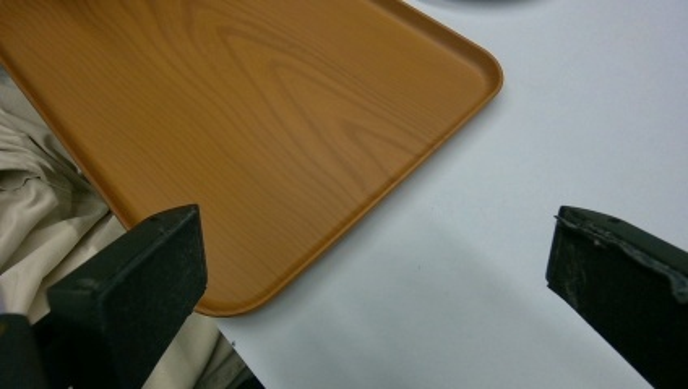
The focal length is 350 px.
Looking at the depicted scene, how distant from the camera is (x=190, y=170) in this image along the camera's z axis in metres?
0.219

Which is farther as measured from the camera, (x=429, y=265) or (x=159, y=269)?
(x=429, y=265)

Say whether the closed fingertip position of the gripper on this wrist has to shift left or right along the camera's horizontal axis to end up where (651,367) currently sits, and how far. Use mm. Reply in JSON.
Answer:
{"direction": "right", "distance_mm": 49}

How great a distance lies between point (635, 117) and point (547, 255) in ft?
0.465

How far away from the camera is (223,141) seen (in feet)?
0.755

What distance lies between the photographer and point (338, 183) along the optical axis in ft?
0.710

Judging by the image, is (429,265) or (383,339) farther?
(429,265)

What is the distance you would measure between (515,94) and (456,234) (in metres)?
0.129

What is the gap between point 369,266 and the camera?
0.637ft

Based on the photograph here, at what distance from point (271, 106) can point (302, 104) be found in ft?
0.070

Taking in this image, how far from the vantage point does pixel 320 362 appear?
0.169 m

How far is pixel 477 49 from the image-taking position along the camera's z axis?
0.881 ft

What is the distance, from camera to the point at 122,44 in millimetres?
276

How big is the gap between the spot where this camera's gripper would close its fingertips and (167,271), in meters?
0.060

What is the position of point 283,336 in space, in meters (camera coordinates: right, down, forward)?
(-0.030, 0.071, 0.175)

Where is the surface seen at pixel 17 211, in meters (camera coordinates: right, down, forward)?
(-0.214, 0.011, 0.230)

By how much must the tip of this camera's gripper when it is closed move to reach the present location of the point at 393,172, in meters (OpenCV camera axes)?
(0.023, -0.020, 0.109)

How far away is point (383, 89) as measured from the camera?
0.257 metres

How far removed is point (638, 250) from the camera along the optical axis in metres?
0.068

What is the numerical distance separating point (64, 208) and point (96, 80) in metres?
0.096

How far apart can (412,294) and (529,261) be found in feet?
0.231

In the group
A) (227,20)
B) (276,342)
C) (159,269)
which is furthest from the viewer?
(227,20)

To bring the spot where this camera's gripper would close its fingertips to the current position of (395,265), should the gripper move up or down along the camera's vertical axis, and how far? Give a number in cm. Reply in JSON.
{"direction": "down", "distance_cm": 3.3}

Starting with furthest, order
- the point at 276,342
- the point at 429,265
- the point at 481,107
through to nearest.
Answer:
1. the point at 481,107
2. the point at 429,265
3. the point at 276,342

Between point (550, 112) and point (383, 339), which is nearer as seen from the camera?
point (383, 339)

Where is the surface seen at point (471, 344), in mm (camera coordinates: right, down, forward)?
(64, 75, 175)

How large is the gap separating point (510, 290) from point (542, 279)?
2.1 cm
